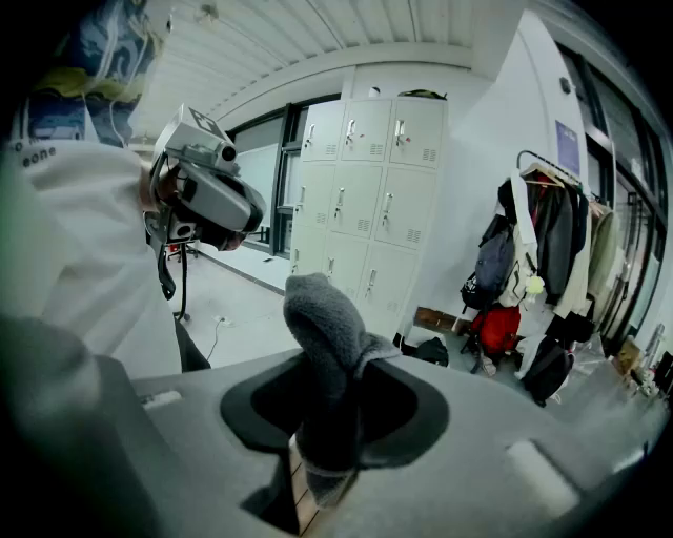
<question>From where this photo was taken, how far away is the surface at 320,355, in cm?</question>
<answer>8cm.</answer>
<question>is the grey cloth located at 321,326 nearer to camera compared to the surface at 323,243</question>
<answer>Yes.</answer>
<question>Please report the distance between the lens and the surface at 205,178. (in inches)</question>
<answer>4in.</answer>
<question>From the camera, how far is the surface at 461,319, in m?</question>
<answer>1.09m.</answer>
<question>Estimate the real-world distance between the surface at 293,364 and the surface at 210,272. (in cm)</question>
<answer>283cm.</answer>
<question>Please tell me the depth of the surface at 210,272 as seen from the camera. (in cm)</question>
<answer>213cm.</answer>
